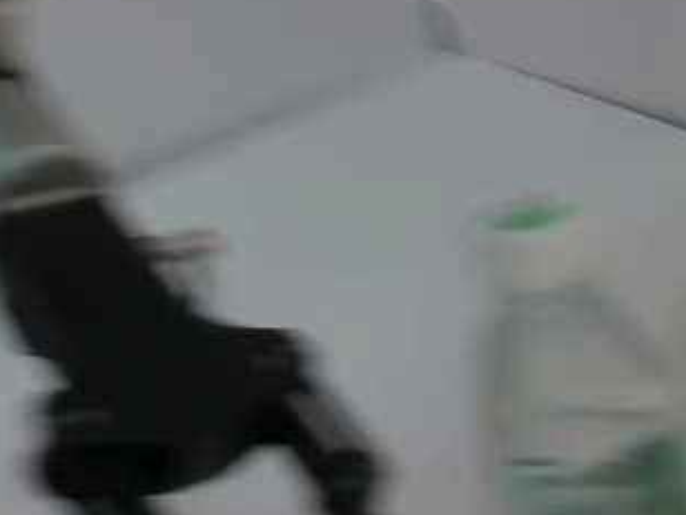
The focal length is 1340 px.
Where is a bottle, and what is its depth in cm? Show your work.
Position in the image: (593, 478)
Endpoints: (496, 468), (676, 424)
Size in the image = sqrt((676 - 496)^2 + (468 - 424)^2) = 185 px
Real size: about 5.6 cm
Depth = focal length * real size / size in the image = 1340 * 5.6 / 185 = 40.6 cm
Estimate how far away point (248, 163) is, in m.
0.86
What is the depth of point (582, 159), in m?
0.76
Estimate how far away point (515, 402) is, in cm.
38.5
